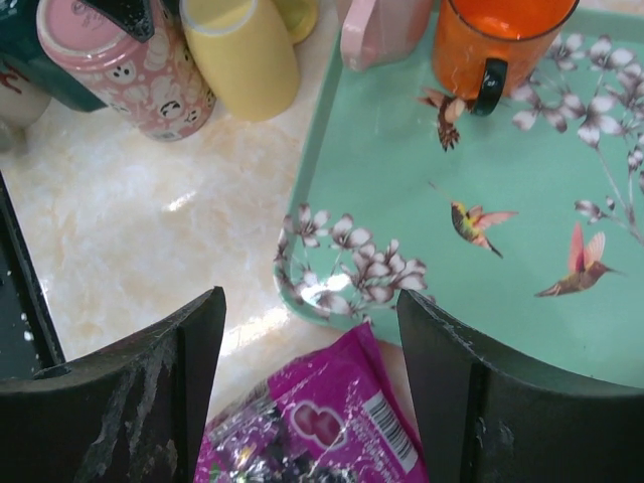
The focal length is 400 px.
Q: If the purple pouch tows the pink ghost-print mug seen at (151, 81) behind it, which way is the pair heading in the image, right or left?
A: right
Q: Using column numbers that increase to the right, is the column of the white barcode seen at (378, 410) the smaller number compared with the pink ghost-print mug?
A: no
